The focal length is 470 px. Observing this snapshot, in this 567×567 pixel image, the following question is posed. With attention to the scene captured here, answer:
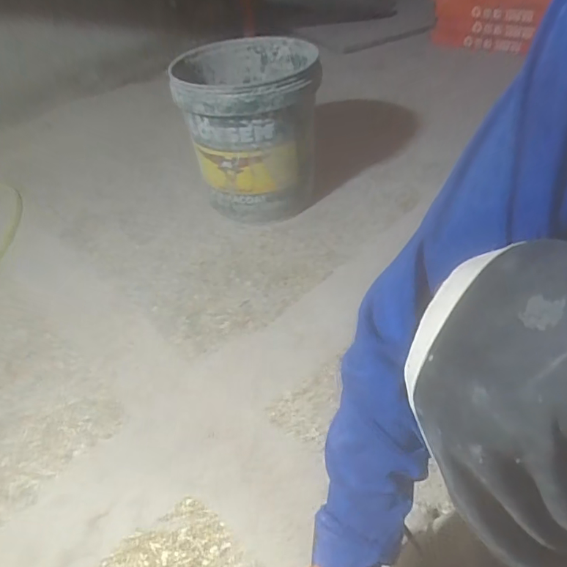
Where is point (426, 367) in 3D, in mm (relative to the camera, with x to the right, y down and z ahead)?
(73, 43, 238)

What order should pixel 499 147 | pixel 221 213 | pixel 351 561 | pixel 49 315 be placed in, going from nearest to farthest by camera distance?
pixel 499 147, pixel 351 561, pixel 49 315, pixel 221 213

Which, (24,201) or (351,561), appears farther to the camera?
(24,201)

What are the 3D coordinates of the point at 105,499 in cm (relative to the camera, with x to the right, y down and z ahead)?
(-23.7, 28.9, 62.2)

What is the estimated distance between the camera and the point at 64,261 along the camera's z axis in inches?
39.92

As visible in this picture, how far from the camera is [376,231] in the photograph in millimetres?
1064

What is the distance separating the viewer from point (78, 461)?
0.673 m

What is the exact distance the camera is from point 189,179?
4.002 feet

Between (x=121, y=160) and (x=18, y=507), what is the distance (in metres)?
1.047

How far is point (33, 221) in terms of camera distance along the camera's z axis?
1.121m

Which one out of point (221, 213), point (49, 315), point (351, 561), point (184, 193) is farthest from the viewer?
point (184, 193)

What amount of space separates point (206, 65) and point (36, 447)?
0.815 meters

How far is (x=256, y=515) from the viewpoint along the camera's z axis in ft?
1.938

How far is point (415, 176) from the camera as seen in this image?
1.209 m

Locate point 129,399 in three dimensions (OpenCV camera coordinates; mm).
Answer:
(-246, 185, 742)

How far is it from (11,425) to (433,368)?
2.372ft

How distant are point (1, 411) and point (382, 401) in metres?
0.666

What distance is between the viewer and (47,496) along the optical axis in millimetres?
637

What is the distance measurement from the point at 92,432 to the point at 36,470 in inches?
3.40

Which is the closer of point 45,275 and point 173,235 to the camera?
point 45,275

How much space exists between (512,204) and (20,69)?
1.589 metres

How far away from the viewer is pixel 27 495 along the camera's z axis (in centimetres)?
64.0

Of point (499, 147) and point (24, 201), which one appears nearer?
point (499, 147)
